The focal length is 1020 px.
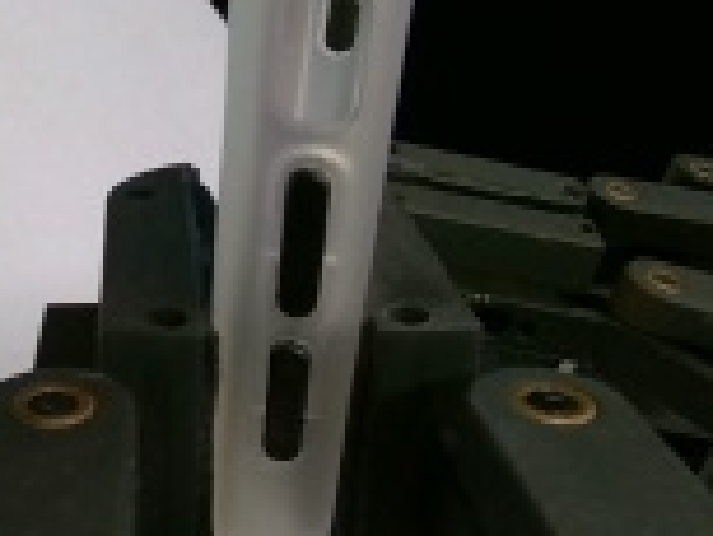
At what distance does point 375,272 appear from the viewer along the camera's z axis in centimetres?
9.2

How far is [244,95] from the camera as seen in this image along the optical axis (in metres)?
0.077

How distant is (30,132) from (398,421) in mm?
286

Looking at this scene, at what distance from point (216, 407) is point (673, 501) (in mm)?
36

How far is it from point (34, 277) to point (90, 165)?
0.243 feet

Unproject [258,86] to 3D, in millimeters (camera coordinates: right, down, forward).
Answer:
(-8, -14, 76)

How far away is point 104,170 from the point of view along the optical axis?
0.362 m

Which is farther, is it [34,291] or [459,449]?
[34,291]

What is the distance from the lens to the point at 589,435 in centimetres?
7.5

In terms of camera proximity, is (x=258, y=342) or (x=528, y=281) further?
(x=528, y=281)

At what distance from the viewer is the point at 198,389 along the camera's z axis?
8.1 cm

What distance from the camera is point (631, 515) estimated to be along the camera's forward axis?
0.218 ft

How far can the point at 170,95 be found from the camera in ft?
1.438

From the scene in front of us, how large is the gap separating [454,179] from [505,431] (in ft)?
0.278

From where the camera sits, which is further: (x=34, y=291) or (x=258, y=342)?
(x=34, y=291)

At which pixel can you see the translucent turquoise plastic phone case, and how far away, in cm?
[300, 277], 8.1 cm

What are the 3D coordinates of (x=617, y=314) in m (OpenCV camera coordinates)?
(0.034, 0.006, 0.144)

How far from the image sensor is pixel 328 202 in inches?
3.12
